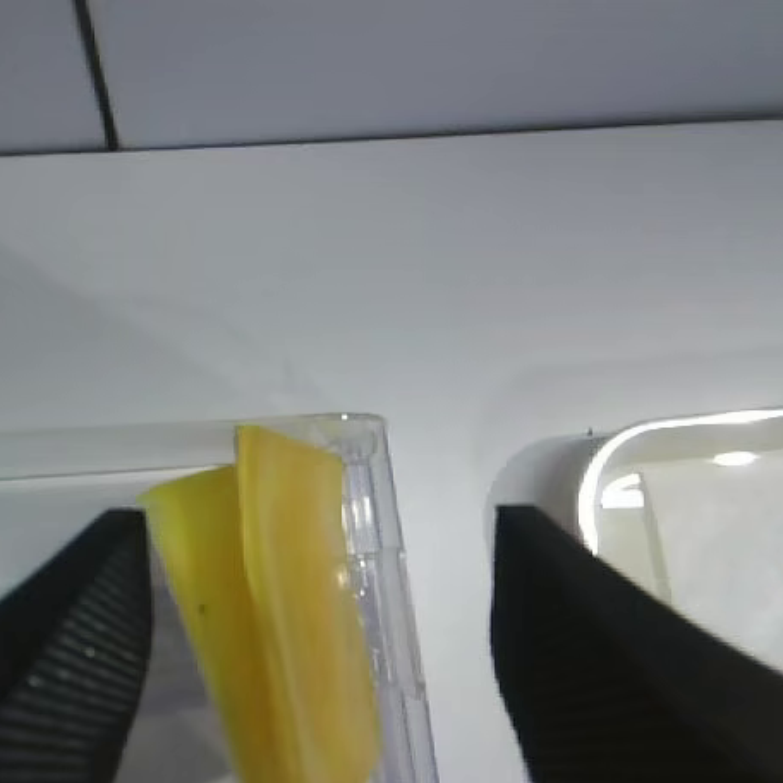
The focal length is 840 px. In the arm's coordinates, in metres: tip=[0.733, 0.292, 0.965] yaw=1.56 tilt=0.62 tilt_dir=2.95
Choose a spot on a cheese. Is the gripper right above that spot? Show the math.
Cheese: at (289, 636)
Going straight down, the gripper lands at: (280, 570)
Gap right in the image ≈ 0.002 m
Gap up in the image ≈ -0.013 m
Image right, in the arm's axes = (cos(yaw), sin(yaw)) = (cos(1.56), sin(1.56)) = (0.011, 1.000)
Image up, in the arm's axes = (-sin(yaw), cos(yaw)) = (-1.000, 0.011)
Move = gap right × image right + gap up × image up = 0.002 × (0.011, 1.000) + (-0.013) × (-1.000, 0.011) = (0.013, 0.002) m
Target = tip + move = (0.733, 0.292) + (0.013, 0.002) = (0.746, 0.294) m
Distance to move = √(0.013² + 0.002²) = 0.013 m
Lined up (within 0.02 m)? 0.013 < 0.02, so yes
